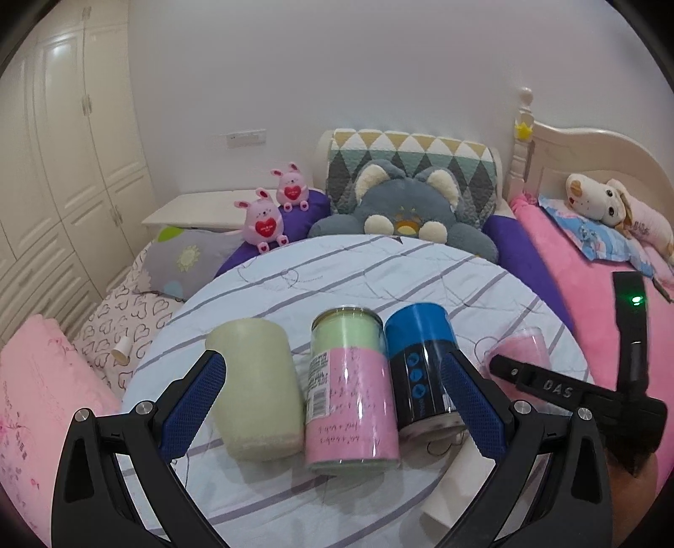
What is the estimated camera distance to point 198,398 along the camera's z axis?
8.1cm

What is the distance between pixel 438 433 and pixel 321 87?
1.205 metres

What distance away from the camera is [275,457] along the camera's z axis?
158 millimetres

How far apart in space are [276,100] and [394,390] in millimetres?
1249

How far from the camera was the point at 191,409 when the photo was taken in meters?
0.074

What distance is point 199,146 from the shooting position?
1234 mm

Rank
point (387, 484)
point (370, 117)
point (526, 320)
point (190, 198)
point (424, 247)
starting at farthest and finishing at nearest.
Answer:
point (190, 198) > point (370, 117) > point (424, 247) > point (526, 320) > point (387, 484)

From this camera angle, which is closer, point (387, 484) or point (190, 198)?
point (387, 484)

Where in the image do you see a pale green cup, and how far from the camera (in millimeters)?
(257, 388), 166 millimeters

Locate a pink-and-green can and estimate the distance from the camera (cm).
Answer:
(352,388), 16.2 cm

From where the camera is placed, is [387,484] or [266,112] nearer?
[387,484]

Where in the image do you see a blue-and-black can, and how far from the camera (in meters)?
(421, 367), 0.176 meters

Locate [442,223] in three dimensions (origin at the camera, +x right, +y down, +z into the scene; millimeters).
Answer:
(355, -172, 767)

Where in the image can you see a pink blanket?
(590, 270)

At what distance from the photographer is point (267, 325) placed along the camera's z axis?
20.5 centimetres

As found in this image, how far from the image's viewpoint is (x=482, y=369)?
0.220m

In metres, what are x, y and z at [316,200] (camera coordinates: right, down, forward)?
(-0.052, -0.276, 0.906)

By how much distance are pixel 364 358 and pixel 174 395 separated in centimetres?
13.6

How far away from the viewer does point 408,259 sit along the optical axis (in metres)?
0.370

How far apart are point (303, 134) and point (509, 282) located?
1.081 m

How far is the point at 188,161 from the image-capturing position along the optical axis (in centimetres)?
131.5
